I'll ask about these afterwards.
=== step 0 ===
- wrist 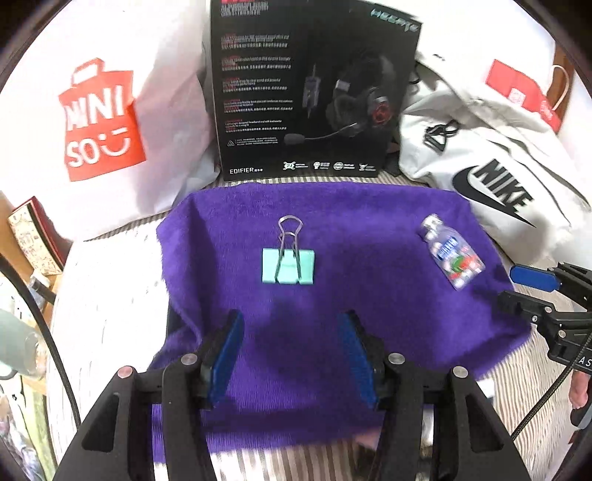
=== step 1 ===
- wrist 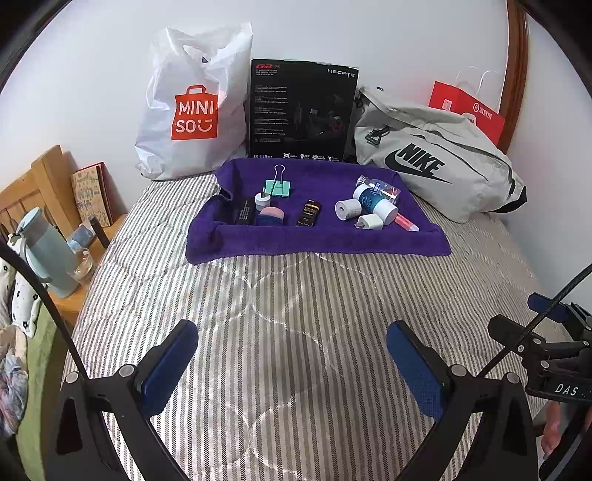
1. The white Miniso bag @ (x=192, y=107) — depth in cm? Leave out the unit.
30.0
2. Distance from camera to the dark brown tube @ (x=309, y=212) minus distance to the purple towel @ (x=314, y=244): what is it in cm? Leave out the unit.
4.6
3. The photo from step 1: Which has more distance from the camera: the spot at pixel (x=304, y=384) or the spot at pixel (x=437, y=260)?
spot at pixel (x=437, y=260)
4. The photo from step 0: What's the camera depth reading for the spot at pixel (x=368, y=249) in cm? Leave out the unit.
21.0
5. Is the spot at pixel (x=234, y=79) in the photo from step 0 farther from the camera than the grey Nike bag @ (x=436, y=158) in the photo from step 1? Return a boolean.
false
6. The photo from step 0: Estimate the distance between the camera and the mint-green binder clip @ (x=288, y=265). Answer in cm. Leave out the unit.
18.0
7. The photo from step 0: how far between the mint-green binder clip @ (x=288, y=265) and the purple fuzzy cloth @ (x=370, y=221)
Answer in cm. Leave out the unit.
10.6
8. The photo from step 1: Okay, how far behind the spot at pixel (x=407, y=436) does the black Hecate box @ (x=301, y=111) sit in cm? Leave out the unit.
24.2
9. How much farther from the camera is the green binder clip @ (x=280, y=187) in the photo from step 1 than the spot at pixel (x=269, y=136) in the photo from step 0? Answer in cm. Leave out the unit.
14.8
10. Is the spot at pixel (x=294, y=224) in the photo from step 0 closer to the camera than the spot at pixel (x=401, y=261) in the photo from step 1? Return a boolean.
true
